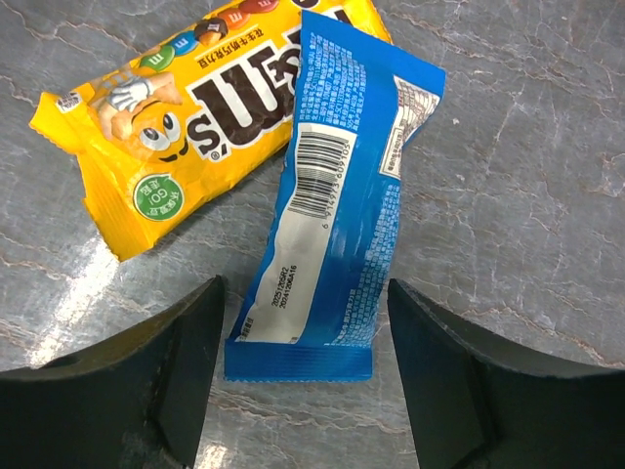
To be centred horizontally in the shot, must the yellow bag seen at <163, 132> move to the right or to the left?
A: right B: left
A
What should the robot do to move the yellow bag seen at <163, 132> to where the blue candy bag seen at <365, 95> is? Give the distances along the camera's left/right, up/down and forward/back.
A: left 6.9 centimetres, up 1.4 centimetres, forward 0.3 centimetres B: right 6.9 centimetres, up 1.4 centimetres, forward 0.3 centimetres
B
